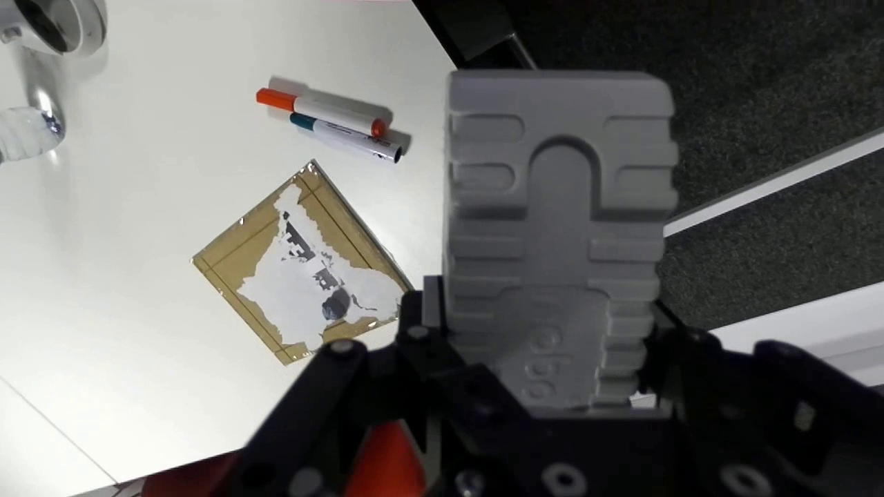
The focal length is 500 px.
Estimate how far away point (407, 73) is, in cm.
43.1
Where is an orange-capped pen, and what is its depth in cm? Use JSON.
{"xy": [331, 114], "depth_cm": 46.2}
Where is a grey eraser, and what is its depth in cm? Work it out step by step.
Position in the image: (559, 206)
Endpoints: (443, 238), (663, 243)
Apparent span = √((663 − 443)² + (243 − 238)²) = 220 px
True span ≈ 5.6 cm
Depth = focal length × true span ÷ apparent span = 500 × 5.6 ÷ 220 = 12.7 cm
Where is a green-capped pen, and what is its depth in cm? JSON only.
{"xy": [349, 139], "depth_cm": 46.4}
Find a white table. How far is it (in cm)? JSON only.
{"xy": [138, 187], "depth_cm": 63.0}
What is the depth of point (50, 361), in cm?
97.7
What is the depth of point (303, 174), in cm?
52.5
